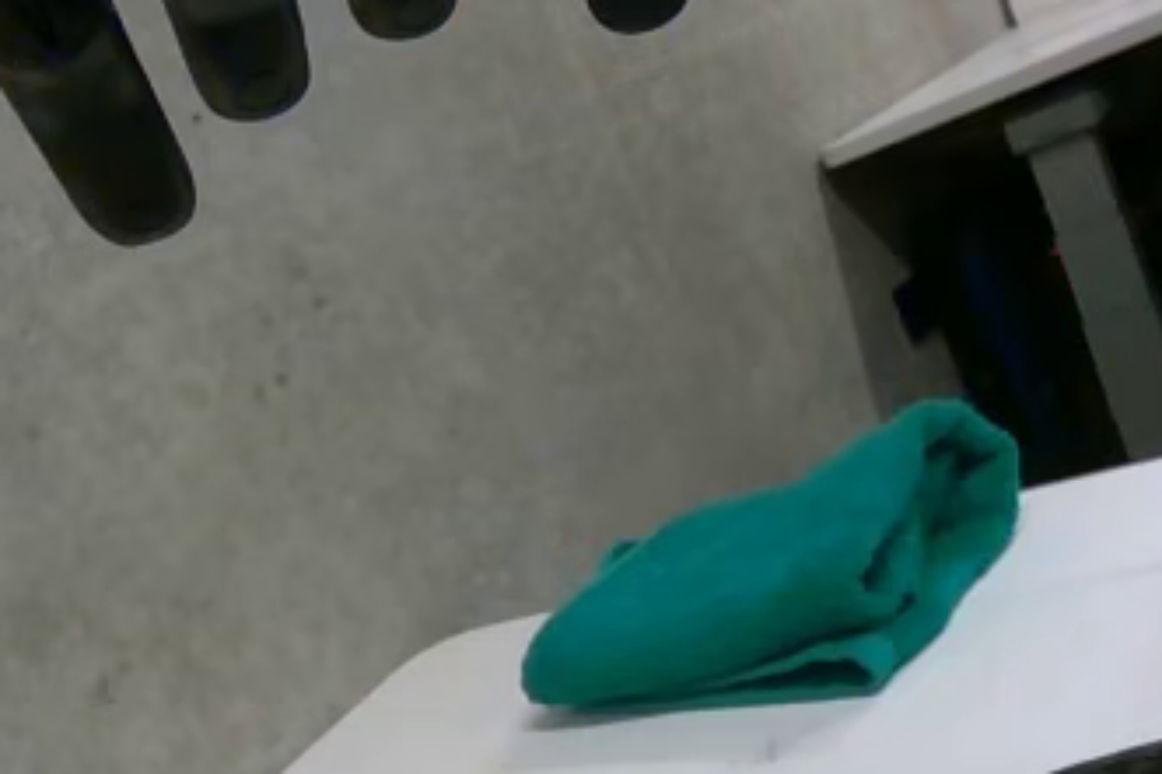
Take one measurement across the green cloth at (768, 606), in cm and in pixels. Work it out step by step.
True span: about 25.8 cm
Endpoints: (553, 710), (1020, 486)
Apparent span = sqrt((1020 - 553)^2 + (710 - 486)^2) = 518 px
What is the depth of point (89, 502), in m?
0.780
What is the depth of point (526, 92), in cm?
122.3
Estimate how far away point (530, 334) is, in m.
1.156
